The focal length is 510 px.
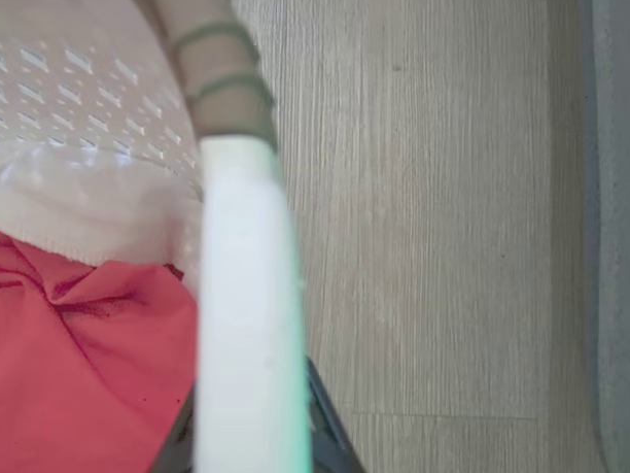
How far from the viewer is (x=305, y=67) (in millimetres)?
442

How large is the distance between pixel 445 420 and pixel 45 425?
287mm

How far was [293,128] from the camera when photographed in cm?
43.2

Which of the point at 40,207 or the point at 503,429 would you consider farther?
the point at 503,429

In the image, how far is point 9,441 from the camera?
0.169 m

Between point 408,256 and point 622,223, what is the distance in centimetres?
18.4

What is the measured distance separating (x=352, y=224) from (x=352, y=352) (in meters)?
0.102

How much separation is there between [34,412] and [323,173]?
0.978 feet

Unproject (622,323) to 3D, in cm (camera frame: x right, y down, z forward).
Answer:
(12.9, 3.7, 22.8)

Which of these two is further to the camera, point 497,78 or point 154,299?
point 497,78

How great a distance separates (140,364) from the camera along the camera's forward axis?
0.189 m

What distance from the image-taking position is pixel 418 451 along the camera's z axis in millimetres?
369

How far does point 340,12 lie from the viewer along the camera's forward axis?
1.481ft

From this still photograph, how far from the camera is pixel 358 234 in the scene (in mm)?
410

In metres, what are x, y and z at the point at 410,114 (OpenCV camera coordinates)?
(0.075, -0.097, 0.429)

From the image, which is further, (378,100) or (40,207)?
(378,100)

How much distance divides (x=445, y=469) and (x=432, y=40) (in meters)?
0.334

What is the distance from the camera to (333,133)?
1.413ft

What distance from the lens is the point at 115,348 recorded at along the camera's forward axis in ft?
0.616

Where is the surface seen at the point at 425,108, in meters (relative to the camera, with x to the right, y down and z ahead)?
(0.087, -0.101, 0.429)

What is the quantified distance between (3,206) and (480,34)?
38.4 centimetres
